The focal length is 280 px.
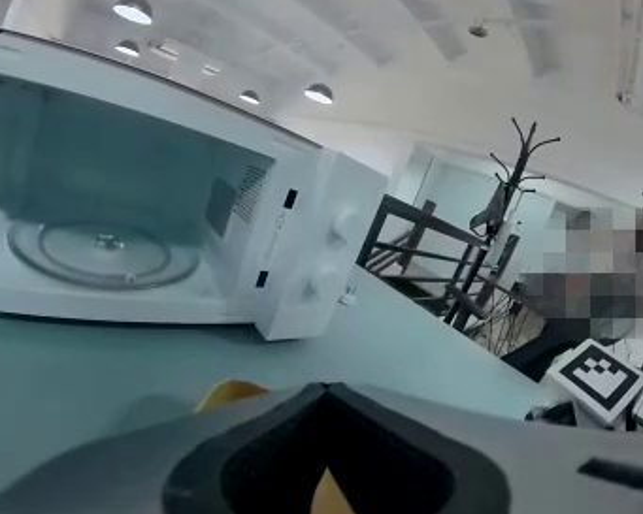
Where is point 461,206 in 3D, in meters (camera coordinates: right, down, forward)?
(2.600, -0.945, 4.971)

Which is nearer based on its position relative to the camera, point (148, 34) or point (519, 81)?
point (519, 81)

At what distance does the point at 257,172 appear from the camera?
0.324 m

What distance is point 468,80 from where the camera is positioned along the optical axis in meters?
4.013

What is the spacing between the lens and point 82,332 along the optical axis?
24.2 centimetres

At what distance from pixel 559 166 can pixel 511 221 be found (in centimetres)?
326.9

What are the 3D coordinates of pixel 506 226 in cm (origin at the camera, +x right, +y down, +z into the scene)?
(108.0, -17.3, 149.7)

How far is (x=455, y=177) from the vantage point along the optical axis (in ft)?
16.503

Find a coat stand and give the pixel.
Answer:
[513, 172]

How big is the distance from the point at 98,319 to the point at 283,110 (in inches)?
259.56

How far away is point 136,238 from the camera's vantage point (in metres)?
0.389

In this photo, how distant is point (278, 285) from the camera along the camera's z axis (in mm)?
341

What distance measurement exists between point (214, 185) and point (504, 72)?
17.445ft

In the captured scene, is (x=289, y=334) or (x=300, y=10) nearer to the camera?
(x=289, y=334)

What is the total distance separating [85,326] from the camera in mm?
251

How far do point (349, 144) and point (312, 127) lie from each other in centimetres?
98.3

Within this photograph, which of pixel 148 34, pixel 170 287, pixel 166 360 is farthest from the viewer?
pixel 148 34

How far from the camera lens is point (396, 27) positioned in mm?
3721
